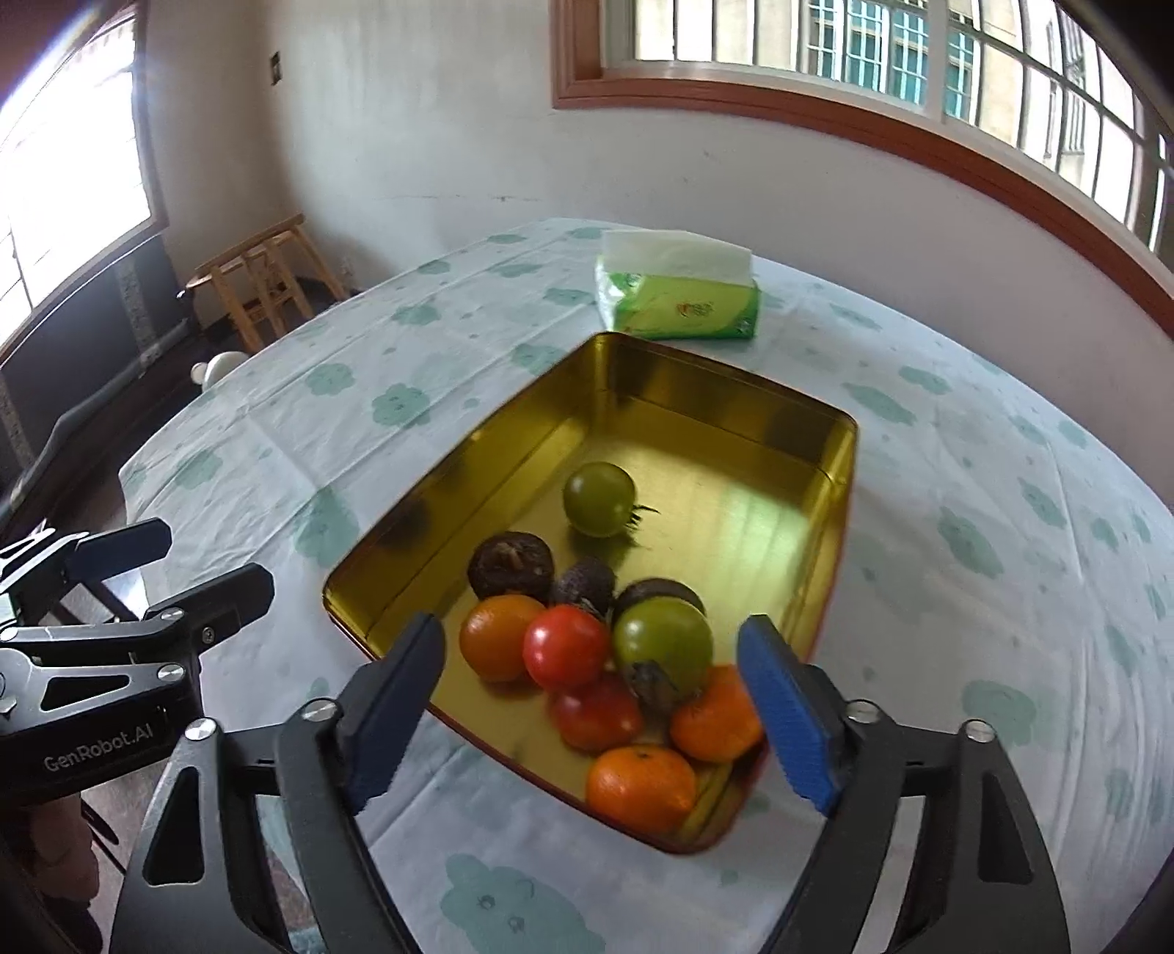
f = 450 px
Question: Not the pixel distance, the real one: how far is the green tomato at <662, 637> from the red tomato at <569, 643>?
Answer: Just about 3.2 centimetres.

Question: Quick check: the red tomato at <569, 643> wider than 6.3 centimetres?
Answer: No

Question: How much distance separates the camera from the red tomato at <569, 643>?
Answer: I'd estimate 14.8 centimetres.

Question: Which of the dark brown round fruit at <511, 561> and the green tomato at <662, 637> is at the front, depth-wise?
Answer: The green tomato sits closer.

